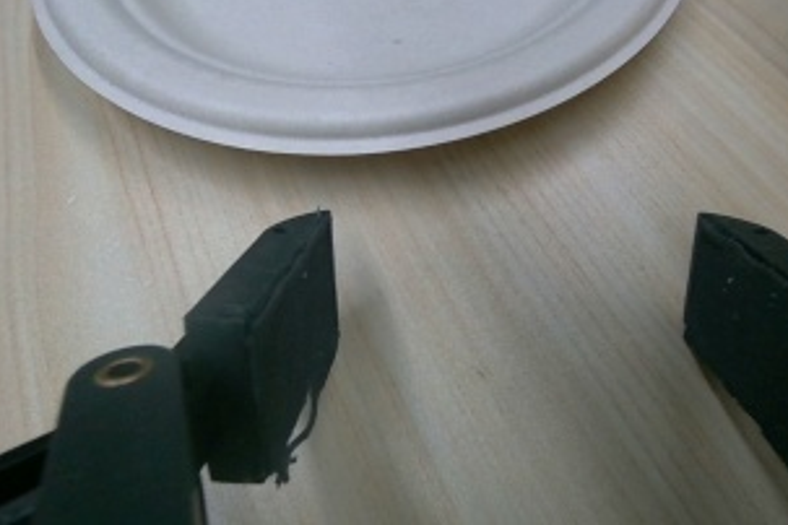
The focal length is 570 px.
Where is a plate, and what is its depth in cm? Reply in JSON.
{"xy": [323, 27], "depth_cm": 14.9}
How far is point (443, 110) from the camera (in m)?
0.116
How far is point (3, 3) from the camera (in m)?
0.155
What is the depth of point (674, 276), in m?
0.113
